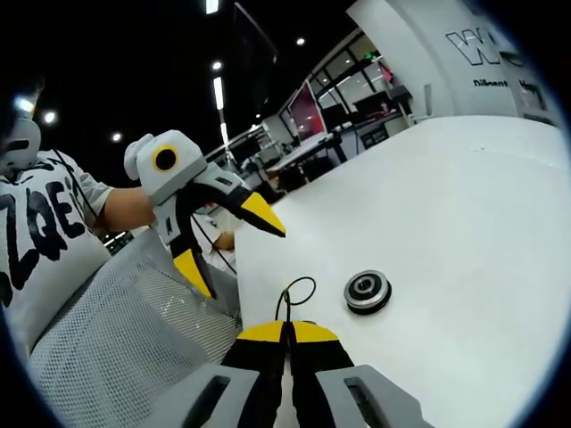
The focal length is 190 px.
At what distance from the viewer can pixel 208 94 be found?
8.119 ft

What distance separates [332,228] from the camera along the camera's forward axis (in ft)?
1.017

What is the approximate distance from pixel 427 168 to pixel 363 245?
0.821 feet

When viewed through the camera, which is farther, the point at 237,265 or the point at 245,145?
the point at 245,145

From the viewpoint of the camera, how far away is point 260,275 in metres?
0.299

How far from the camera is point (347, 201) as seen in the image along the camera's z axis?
0.370 meters

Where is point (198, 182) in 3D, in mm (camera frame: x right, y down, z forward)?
(-101, -50, 193)

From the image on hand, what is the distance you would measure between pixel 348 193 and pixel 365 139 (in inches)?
70.68

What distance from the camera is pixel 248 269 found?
33.6 cm

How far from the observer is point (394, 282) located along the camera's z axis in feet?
0.523

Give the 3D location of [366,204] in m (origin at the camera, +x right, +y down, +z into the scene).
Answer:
(0.142, -0.040, 0.318)

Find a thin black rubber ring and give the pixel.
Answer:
(296,292)

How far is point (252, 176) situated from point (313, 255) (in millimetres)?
3464

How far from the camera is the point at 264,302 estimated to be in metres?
0.235

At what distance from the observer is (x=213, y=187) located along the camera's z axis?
0.609 ft

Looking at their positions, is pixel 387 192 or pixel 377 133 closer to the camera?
pixel 387 192

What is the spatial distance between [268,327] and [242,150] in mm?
3584

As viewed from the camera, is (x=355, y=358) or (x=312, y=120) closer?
(x=355, y=358)

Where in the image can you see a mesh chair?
[116,330]
